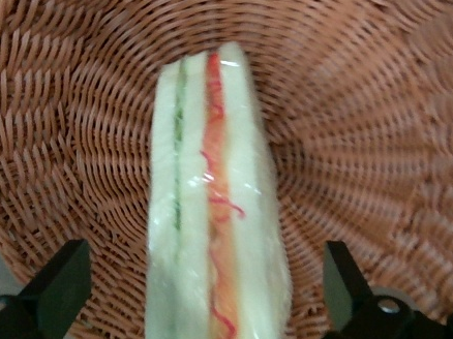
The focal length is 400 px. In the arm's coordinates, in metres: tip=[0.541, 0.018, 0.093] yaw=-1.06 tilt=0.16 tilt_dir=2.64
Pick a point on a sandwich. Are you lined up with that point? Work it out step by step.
Sandwich: at (213, 217)
Spot straight below the gripper: (209, 247)
Gap right in the picture: about 0.001 m
Gap up in the picture: about 0.012 m
Picture right, in the arm's axes = (cos(yaw), sin(yaw)) = (cos(-1.06), sin(-1.06)) = (0.489, -0.872)
Picture up, in the arm's axes = (-sin(yaw), cos(yaw)) = (0.872, 0.489)
Move = gap right * picture right + gap up * picture up = 0.001 * (0.489, -0.872) + 0.012 * (0.872, 0.489) = (0.011, 0.005) m
New position = tip + move = (0.541, 0.018) + (0.011, 0.005) = (0.552, 0.023) m
Distance to move = sqrt(0.011^2 + 0.005^2) = 0.012 m
Lined up (within 0.02 m)? 0.012 < 0.02, so yes
